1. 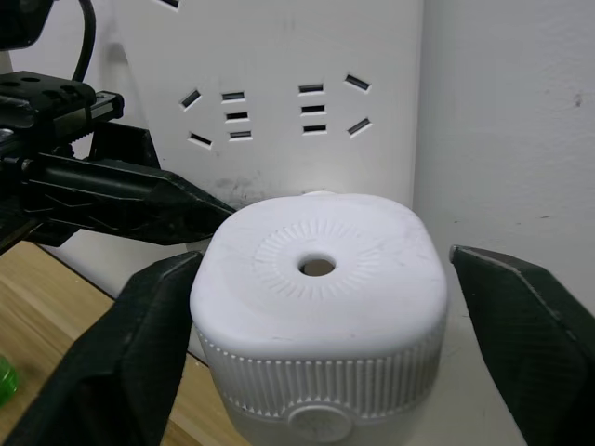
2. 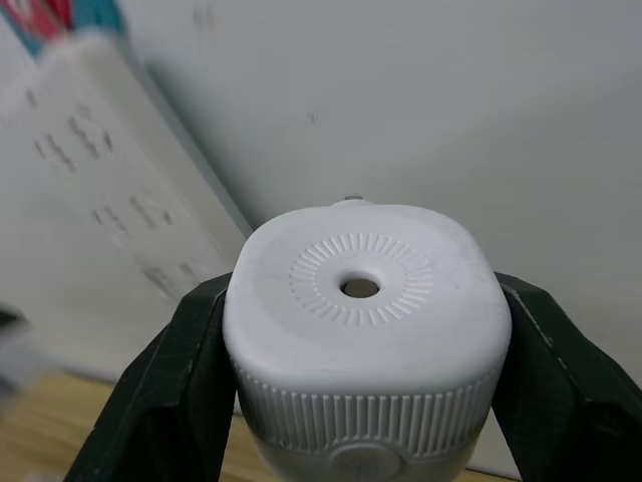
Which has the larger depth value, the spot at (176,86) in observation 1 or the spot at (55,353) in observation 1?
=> The spot at (55,353) in observation 1.
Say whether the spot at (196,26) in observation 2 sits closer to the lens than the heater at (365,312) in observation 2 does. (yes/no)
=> No.
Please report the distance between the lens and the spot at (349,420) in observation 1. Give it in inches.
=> 2.9 in.
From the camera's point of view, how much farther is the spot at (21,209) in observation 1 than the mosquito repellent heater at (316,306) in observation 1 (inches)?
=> 1.9 in.
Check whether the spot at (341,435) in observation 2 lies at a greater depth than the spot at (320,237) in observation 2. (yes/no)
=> No.
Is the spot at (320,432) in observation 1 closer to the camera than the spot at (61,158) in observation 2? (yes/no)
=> Yes.
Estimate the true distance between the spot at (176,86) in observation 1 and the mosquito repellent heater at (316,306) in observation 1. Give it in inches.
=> 3.1 in.
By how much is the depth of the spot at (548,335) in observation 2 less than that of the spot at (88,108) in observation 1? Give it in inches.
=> 3.1 in.
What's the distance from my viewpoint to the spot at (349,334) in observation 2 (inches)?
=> 2.7 in.
